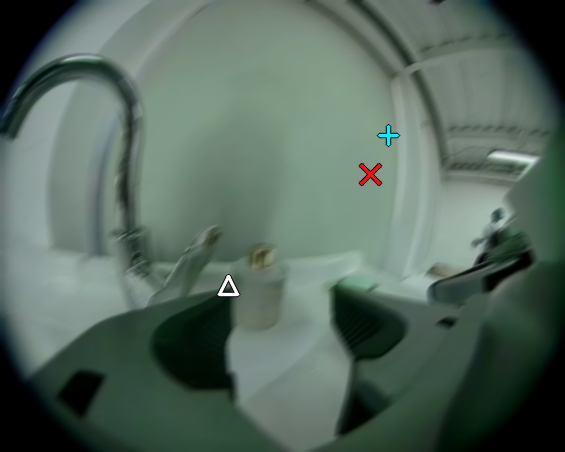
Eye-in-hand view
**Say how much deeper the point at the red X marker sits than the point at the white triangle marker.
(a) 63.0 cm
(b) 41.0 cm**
b

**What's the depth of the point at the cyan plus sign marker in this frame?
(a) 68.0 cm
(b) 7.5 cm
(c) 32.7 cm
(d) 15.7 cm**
a

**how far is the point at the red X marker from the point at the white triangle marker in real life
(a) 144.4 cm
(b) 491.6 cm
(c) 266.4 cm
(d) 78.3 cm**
d

